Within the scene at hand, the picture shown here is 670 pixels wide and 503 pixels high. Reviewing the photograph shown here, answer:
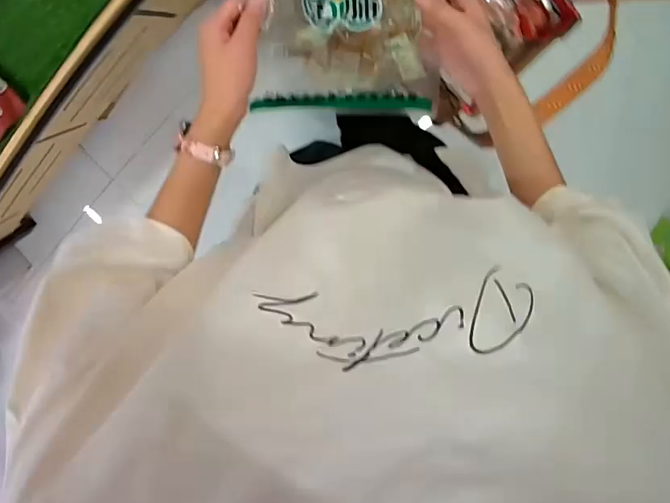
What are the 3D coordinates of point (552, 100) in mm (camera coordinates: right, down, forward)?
(385, -238, 763)

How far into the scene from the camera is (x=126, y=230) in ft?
1.349

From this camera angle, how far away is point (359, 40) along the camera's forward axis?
1.454 ft

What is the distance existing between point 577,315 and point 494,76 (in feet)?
0.802

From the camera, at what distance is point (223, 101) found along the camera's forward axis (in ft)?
1.363

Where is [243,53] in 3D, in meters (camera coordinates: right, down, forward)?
(-0.077, -0.172, 0.401)

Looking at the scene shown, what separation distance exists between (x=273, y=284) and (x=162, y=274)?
12.0 centimetres

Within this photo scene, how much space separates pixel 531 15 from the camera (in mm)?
839

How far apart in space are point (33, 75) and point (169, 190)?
556 millimetres

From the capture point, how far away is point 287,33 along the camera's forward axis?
44.7 centimetres

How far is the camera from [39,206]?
1518 mm

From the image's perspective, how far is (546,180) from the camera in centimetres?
43.3

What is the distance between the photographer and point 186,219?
43.7 centimetres

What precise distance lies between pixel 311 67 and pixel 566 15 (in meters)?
0.610

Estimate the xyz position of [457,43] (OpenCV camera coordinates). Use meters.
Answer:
(0.120, -0.185, 0.419)

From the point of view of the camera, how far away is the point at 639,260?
0.314m
